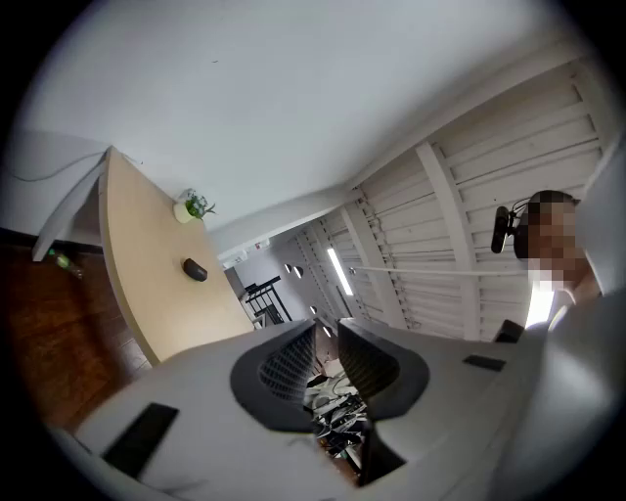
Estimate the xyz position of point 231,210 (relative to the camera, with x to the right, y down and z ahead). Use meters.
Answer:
(-0.801, -0.341, 1.214)

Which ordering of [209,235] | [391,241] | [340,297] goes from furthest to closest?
[340,297] > [391,241] > [209,235]

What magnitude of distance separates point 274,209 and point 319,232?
93.51 inches

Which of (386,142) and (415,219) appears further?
(415,219)

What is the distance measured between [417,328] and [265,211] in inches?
135.10

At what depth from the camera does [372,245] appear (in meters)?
2.415

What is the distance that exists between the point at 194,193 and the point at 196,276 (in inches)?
18.31

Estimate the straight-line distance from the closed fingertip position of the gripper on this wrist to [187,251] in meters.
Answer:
0.855

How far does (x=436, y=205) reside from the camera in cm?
132.6

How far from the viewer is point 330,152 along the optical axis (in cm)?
94.6

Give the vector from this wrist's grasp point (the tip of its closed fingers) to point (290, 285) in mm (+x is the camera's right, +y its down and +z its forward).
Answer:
(-958, 1223, 4791)

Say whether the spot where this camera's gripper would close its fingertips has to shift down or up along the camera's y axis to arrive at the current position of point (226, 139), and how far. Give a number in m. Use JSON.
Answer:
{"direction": "up", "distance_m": 0.487}

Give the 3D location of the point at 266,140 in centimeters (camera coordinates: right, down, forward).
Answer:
(-24.5, -50.5, 57.9)

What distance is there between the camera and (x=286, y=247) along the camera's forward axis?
4950mm

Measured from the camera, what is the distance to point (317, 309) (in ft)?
16.736

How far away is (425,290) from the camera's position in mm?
1962

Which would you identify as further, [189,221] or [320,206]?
[320,206]

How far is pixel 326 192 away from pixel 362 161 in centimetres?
73.1

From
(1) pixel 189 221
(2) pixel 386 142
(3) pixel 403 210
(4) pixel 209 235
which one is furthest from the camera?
(3) pixel 403 210

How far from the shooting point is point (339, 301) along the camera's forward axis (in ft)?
15.029

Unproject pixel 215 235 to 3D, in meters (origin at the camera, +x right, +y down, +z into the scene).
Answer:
(-1.204, -0.148, 1.514)

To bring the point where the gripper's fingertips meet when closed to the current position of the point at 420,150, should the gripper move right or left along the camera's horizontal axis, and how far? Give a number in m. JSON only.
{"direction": "right", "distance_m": 0.882}

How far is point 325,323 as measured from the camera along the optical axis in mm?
4890

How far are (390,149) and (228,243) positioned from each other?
197.3cm

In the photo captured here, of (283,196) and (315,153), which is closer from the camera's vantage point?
(315,153)

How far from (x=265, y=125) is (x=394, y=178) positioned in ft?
5.459

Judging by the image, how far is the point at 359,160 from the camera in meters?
1.278
